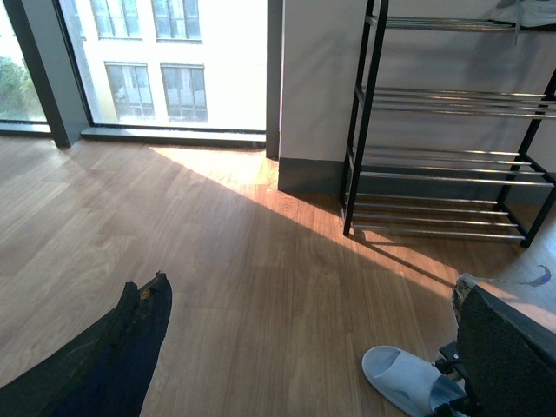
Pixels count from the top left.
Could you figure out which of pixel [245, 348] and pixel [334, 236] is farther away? Pixel [334, 236]
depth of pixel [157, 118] 155.4 cm
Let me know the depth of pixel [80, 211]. 104.6 cm
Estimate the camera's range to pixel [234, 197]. 111.9 cm
